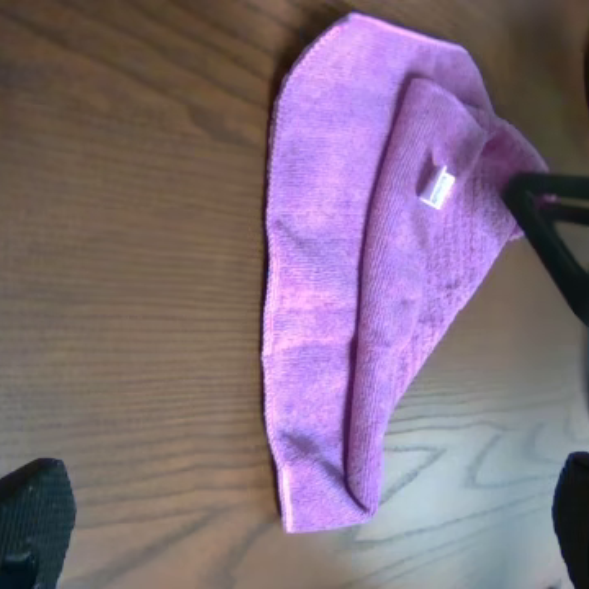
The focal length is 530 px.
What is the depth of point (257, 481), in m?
0.283
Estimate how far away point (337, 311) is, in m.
0.298
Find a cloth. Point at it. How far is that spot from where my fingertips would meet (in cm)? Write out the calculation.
Where the fingertips would meet: at (297, 483), depth ≈ 9.5 cm
Cloth: at (377, 259), depth ≈ 30.3 cm
Forward = object depth - fingertip depth = 30.3 - 9.5 = 20.8 cm
Right of the fingertips ≈ 4.3 cm
Down from the fingertips ≈ -5.4 cm
Total distance = √(forward² + right² + down²) = √(20.8² + 4.3² + (-5.4)²) = 21.9 cm
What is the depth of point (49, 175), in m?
0.196
